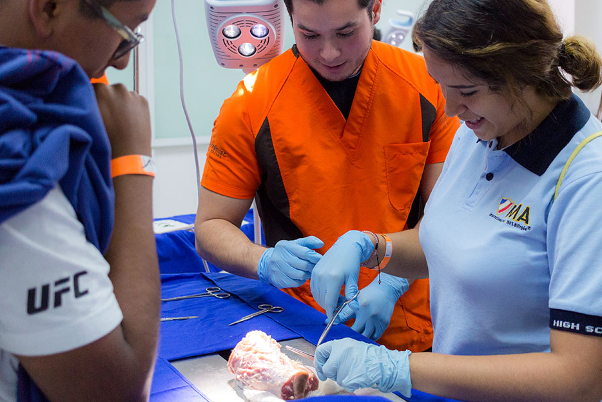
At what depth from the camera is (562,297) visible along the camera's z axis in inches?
39.7

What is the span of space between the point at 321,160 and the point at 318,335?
530 millimetres

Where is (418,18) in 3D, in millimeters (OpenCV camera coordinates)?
(254, -393, 1276)

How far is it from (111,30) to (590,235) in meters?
0.81

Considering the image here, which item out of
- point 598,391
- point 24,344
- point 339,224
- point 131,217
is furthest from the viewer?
point 339,224

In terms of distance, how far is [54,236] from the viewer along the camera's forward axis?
615mm

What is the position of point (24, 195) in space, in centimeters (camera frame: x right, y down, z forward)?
(-26, -1, 56)

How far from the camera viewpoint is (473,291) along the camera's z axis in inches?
47.1

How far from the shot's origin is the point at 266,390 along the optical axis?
3.93 ft

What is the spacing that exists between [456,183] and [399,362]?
447 mm

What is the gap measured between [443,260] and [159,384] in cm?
64

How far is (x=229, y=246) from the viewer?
5.69 ft

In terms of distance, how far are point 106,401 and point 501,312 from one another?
78cm

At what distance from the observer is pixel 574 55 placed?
1142mm

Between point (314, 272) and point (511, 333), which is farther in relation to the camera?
point (314, 272)

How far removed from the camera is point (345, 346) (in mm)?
1164

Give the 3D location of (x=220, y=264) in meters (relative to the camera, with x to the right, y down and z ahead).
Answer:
(-0.24, 0.19, 1.79)

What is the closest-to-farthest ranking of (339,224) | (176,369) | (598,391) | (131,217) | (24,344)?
(24,344) → (131,217) → (598,391) → (176,369) → (339,224)

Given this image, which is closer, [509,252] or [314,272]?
[509,252]

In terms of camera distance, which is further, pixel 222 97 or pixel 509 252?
pixel 222 97

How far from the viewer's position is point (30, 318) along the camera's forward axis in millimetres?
602

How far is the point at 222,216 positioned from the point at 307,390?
74 cm

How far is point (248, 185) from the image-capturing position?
183 centimetres
